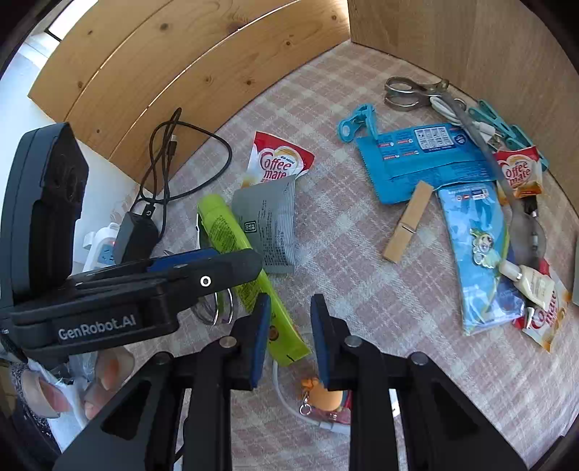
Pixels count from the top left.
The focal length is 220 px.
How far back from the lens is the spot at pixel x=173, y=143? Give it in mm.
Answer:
228 millimetres
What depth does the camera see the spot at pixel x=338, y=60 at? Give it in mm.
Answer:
224 millimetres
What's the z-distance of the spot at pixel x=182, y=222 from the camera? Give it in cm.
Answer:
23.2 centimetres
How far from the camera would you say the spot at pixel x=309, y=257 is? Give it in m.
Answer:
0.168 metres
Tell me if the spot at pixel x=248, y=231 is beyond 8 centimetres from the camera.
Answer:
yes
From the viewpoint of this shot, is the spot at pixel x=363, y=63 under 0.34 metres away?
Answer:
yes
